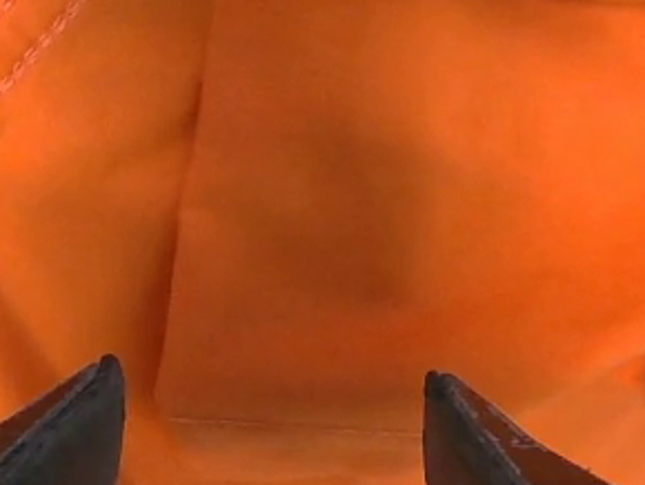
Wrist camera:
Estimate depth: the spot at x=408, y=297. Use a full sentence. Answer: The z-distance from the camera to the spot at x=408, y=297 is 7 inches.
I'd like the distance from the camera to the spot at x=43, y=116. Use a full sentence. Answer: The z-distance from the camera to the spot at x=43, y=116 is 6 inches.
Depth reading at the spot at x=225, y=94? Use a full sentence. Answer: In this image, the depth of the spot at x=225, y=94 is roughly 6 inches.
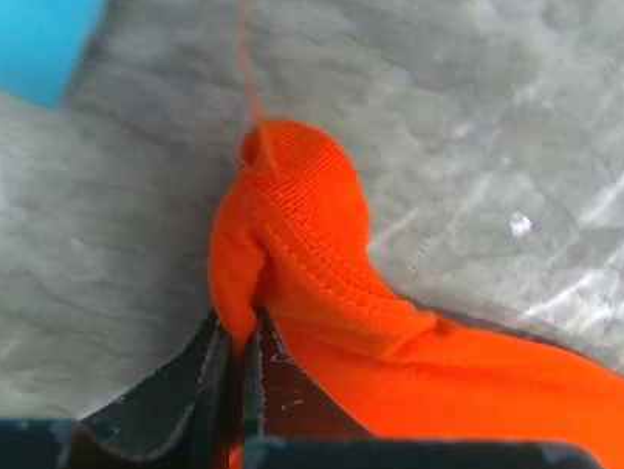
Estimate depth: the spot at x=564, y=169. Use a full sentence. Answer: The z-distance from the camera to the spot at x=564, y=169 is 7 inches.
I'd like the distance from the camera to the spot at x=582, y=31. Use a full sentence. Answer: The z-distance from the camera to the spot at x=582, y=31 is 6 inches.
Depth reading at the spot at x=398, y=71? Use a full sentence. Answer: In this image, the depth of the spot at x=398, y=71 is roughly 6 inches.
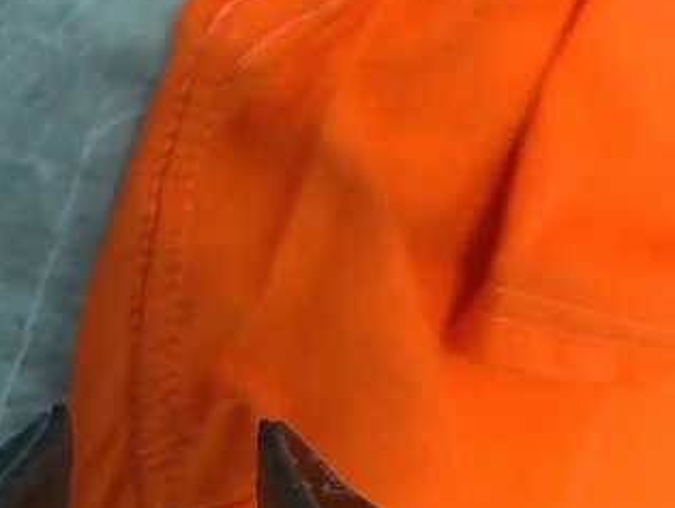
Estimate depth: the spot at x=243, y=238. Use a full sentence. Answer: The z-distance from the camera to the spot at x=243, y=238 is 6 inches.
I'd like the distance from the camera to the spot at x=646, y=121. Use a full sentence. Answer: The z-distance from the camera to the spot at x=646, y=121 is 7 inches.
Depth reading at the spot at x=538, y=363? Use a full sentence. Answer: In this image, the depth of the spot at x=538, y=363 is roughly 7 inches.
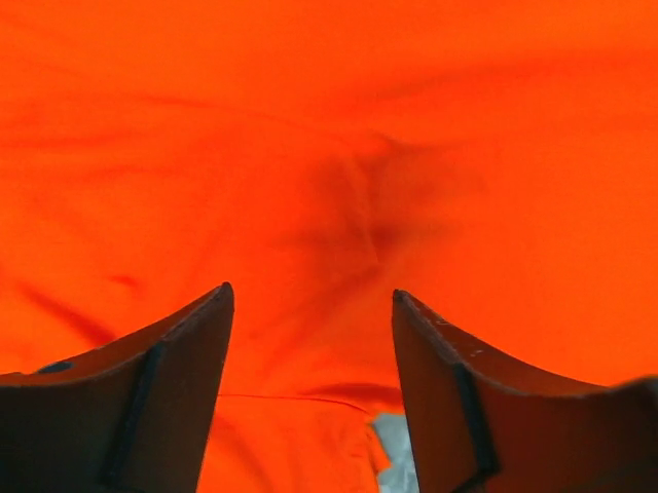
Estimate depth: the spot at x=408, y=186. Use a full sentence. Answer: The z-distance from the camera to the spot at x=408, y=186 is 9 inches.
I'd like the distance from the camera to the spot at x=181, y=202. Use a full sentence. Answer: The z-distance from the camera to the spot at x=181, y=202 is 9 inches.
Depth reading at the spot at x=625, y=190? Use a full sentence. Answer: In this image, the depth of the spot at x=625, y=190 is roughly 11 inches.
